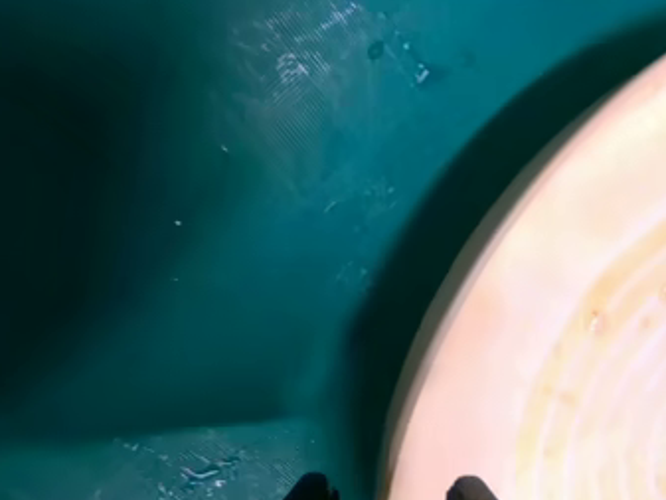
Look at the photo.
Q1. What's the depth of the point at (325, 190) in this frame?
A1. 0.102 m

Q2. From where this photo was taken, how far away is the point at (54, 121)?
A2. 0.091 m

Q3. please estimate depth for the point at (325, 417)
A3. 0.110 m

